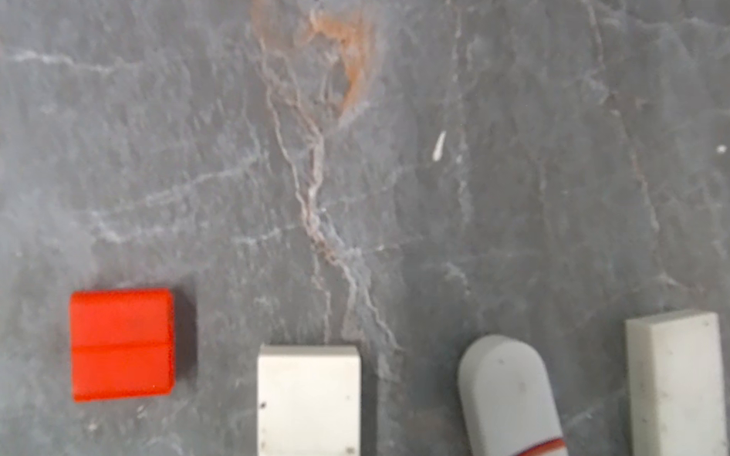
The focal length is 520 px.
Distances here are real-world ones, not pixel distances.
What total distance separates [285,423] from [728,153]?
0.388 feet

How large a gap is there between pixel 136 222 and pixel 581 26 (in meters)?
0.100

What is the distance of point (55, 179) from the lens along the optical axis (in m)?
0.084

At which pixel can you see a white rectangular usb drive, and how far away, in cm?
(308,430), 8.9 cm

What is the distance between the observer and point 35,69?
8.3 centimetres

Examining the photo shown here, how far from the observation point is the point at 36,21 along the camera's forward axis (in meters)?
0.083

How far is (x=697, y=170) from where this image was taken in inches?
5.13

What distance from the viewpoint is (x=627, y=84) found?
0.124m

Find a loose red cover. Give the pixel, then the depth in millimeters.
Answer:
(122,343), 81 millimeters

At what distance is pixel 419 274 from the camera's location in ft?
0.350

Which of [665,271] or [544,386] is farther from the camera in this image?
[665,271]

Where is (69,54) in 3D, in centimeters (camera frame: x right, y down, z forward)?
(-5.1, -2.8, 8.5)

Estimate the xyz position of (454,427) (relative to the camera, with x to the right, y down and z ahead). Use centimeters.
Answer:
(1.8, 3.9, 10.9)

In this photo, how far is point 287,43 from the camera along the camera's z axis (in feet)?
0.320

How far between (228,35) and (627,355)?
10.7 centimetres

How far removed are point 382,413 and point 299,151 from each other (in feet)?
0.168

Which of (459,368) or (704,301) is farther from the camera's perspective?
(704,301)

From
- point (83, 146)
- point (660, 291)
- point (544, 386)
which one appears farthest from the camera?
point (660, 291)

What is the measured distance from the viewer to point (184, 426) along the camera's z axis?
0.298 ft
